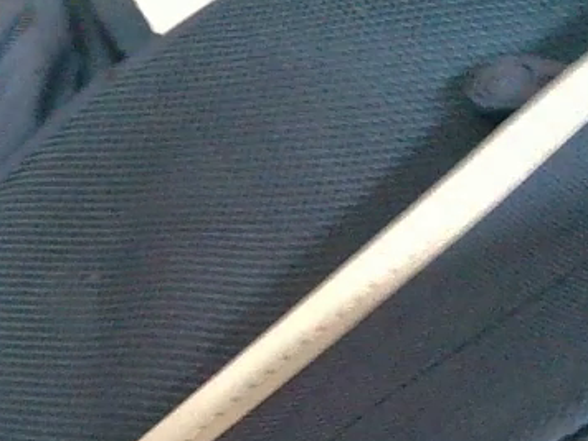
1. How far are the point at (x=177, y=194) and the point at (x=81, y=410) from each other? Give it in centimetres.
5.1 cm
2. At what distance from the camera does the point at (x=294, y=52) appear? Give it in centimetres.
14.5 cm
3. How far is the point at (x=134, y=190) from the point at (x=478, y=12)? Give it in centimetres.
8.0 cm
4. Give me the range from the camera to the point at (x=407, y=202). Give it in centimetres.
12.7 cm
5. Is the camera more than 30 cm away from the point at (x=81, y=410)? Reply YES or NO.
NO
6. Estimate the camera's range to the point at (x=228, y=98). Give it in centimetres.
14.6 cm
